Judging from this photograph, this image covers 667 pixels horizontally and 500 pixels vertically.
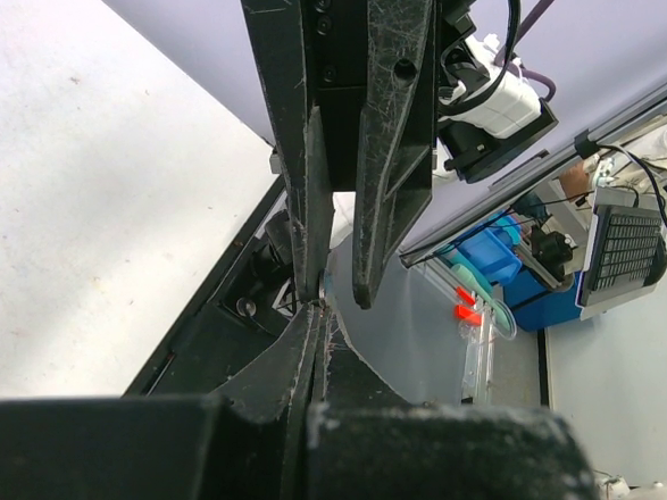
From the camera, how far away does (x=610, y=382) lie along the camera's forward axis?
89.10 inches

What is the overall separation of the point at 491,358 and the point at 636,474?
1.566 meters

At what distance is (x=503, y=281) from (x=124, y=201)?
91.2cm

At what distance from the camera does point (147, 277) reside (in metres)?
0.572

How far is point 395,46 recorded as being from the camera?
14.8 cm

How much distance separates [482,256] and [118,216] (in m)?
0.840

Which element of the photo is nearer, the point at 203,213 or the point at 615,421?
the point at 203,213

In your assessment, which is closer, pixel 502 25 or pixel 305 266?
pixel 305 266

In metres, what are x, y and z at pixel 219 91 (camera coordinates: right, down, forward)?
(-0.219, -0.304, 0.867)

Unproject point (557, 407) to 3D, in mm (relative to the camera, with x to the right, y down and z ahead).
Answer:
(1242, 873, 2425)

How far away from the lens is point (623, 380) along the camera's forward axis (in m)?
2.224

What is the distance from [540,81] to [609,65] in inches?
4.02

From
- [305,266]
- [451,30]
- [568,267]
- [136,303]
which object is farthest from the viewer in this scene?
[568,267]

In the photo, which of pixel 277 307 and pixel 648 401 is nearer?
pixel 277 307

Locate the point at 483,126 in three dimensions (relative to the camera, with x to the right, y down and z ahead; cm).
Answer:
(15.9, -13.1, 47.6)

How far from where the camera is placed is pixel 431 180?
19.7 centimetres

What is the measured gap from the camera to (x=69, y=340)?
0.484 meters

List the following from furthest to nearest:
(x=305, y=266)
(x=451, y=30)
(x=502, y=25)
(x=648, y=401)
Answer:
1. (x=648, y=401)
2. (x=502, y=25)
3. (x=451, y=30)
4. (x=305, y=266)

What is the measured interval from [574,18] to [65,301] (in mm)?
735

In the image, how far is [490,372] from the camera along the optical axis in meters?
0.956

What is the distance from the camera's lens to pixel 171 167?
67.3 centimetres

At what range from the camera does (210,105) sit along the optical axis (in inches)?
30.90

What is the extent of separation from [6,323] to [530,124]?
0.588 m
